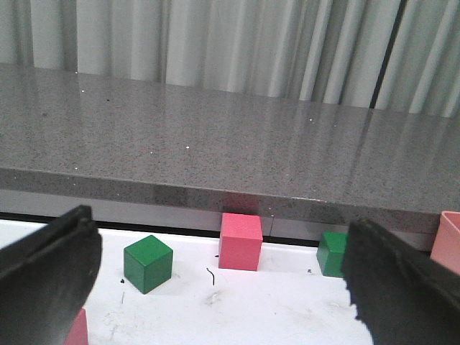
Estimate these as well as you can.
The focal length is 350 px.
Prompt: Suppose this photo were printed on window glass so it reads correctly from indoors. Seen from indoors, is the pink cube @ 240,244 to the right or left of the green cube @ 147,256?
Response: right

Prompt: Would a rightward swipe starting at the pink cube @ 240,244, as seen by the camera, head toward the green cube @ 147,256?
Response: no

